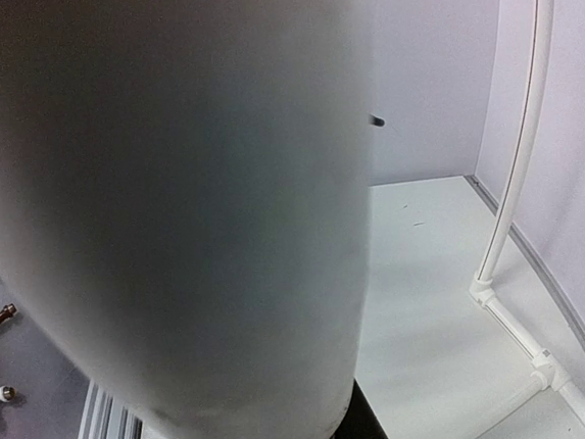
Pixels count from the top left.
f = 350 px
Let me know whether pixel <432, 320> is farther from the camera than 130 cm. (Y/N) N
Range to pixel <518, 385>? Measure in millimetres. 406 mm
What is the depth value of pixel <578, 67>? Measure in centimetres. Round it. 42 cm
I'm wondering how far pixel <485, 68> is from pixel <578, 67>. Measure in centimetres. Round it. 29 cm
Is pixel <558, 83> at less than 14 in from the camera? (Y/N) N
